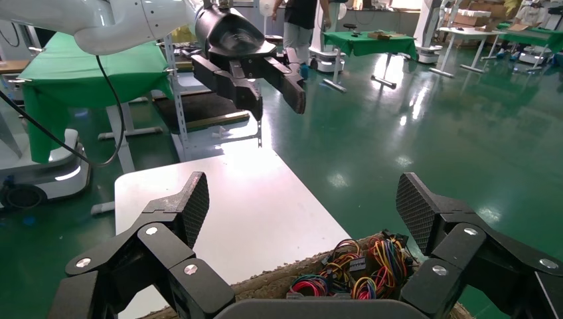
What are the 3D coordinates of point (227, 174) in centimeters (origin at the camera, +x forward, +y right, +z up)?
(100.1, -19.5, -4.1)

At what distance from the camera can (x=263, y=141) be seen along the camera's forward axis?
8.171 feet

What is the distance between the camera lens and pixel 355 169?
7.282ft

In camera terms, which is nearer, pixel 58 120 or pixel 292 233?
pixel 292 233

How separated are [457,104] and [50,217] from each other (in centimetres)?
407.5

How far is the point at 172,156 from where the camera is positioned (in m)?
2.14

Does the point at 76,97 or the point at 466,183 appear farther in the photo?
the point at 466,183

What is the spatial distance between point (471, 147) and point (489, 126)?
2.222ft

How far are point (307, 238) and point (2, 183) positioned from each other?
5.571 ft

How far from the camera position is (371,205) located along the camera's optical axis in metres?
1.87

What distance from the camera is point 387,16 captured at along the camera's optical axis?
20.846ft

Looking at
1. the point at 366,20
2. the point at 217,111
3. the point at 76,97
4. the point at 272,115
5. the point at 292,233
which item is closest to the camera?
the point at 292,233

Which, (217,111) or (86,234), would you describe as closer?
(86,234)

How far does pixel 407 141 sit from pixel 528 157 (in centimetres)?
107.7

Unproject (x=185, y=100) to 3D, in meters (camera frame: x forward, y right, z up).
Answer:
(2.006, -0.683, 0.430)

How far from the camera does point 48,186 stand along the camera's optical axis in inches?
63.07

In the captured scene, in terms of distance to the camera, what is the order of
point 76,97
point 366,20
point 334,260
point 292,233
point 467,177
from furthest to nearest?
1. point 366,20
2. point 467,177
3. point 76,97
4. point 292,233
5. point 334,260

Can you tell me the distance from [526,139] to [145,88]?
344.3 centimetres

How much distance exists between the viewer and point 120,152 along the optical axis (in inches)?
58.38

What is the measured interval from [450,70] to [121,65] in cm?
513.4

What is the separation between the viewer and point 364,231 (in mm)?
1676

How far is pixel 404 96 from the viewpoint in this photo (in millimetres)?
3639

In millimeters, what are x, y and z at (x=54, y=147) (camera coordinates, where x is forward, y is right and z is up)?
(1267, -1013, 68)
